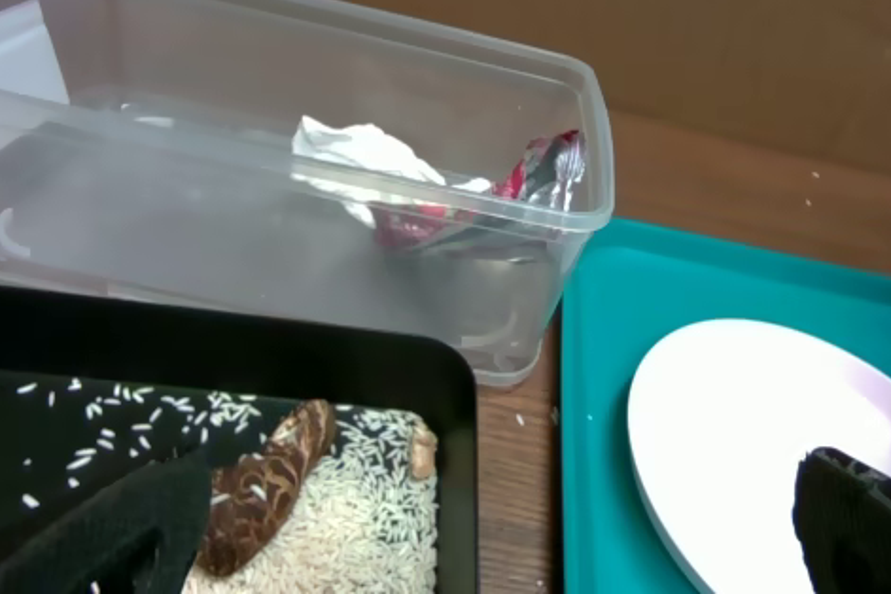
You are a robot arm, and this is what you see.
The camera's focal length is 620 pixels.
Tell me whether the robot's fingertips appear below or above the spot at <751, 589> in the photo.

above

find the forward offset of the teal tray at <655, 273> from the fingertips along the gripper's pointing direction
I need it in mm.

288 mm

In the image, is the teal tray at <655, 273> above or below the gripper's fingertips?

above

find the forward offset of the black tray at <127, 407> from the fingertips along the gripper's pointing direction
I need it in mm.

126 mm

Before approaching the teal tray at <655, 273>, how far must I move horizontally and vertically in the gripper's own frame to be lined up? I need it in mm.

99 mm right / 116 mm down

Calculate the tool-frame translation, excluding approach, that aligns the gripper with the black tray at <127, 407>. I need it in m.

0.155 m left / 0.094 m down

